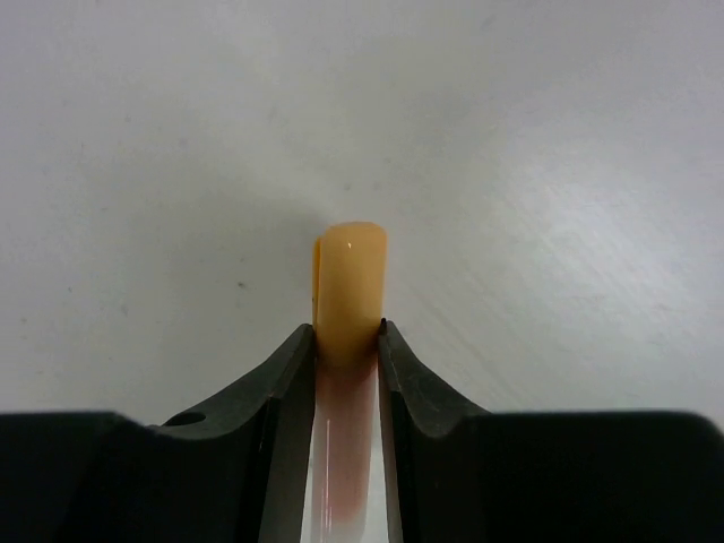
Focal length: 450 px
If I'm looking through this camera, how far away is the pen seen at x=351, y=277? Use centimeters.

Somewhere near 12.7 cm.

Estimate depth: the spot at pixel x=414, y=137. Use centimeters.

Maybe 17.3 cm.

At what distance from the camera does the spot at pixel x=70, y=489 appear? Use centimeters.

Close to 3.2 cm.

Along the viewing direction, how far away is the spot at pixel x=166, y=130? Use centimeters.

Somewhere near 18.1 cm.

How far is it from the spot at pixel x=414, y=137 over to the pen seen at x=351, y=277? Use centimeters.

It comes to 7.5 cm.

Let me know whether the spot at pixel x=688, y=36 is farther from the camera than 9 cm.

Yes.

